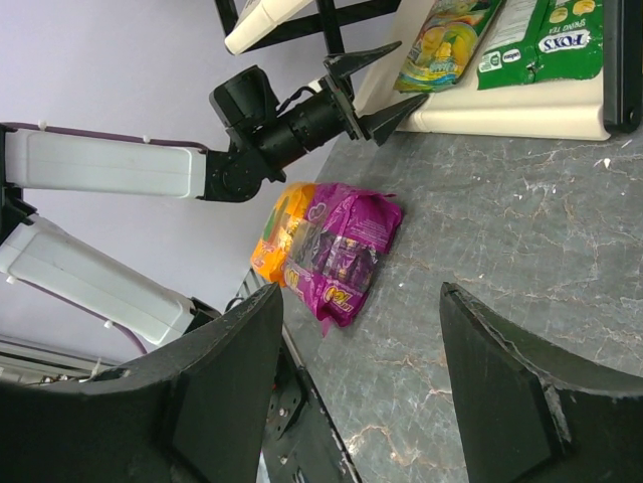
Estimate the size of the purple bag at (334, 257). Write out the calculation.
True size: about 14.3 cm
Edges: (311, 311), (364, 190)
Size in the image = sqrt((364 - 311)^2 + (311 - 190)^2) = 132 px
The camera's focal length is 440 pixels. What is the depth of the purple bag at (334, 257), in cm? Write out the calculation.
Distance = focal length * true size / size in the image = 440 * 14.3 / 132 = 47.7 cm
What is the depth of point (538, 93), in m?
0.360
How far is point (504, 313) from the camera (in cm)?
33.3
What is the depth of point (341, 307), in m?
0.482
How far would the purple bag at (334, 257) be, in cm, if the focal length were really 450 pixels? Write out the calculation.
Distance = focal length * true size / size in the image = 450 * 14.3 / 132 = 48.8 cm
